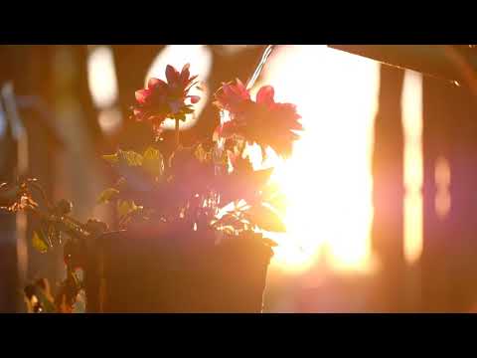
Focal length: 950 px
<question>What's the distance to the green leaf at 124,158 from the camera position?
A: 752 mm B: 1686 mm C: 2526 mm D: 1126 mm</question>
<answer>D</answer>
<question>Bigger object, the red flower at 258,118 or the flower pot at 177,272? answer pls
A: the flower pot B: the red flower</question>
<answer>A</answer>
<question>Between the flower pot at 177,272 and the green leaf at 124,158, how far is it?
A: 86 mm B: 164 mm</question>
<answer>B</answer>
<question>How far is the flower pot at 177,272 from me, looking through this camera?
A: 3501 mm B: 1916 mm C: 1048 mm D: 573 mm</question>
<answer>C</answer>
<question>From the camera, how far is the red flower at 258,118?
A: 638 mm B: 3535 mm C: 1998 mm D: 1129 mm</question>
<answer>D</answer>
